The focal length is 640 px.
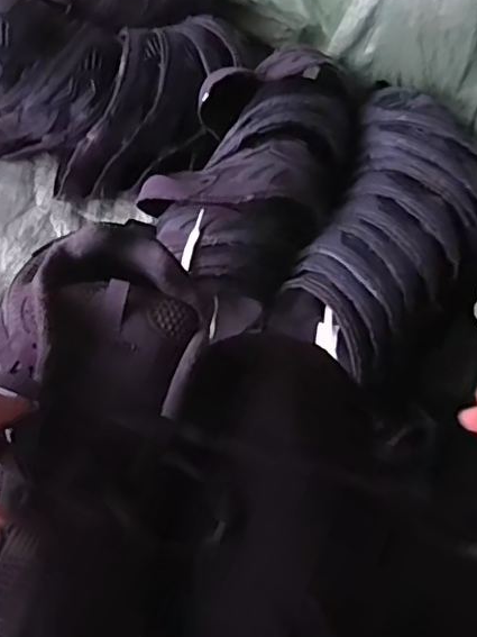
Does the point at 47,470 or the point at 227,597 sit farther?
the point at 227,597

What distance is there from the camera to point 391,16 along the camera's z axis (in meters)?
0.751

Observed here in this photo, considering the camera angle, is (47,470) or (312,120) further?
(312,120)

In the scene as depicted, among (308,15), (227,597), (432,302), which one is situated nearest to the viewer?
(227,597)

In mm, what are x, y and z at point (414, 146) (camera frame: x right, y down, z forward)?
(204, -203, 737)

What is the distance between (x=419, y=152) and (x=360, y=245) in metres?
0.144

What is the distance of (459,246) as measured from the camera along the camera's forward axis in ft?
2.349

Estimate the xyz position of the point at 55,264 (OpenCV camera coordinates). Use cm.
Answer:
(-10.5, -3.2, 35.7)

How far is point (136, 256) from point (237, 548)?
16.9cm

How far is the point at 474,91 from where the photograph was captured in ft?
2.611

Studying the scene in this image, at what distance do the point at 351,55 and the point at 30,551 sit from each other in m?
0.716

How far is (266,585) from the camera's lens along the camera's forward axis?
0.355 metres

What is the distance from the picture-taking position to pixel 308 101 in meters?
0.731

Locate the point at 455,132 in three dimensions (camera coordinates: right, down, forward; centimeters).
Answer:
(25.6, -22.4, 74.9)

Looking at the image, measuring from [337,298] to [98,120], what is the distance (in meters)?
0.340

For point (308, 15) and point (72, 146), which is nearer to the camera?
point (72, 146)

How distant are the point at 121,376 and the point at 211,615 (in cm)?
13.4

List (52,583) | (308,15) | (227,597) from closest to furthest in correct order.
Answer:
1. (52,583)
2. (227,597)
3. (308,15)

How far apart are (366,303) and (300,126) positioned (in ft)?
0.711

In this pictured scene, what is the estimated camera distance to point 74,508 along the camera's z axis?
1.040 ft

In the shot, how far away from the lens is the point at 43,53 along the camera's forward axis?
2.182 feet

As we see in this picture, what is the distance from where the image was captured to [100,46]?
2.290 ft

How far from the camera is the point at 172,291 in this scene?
38.3 centimetres
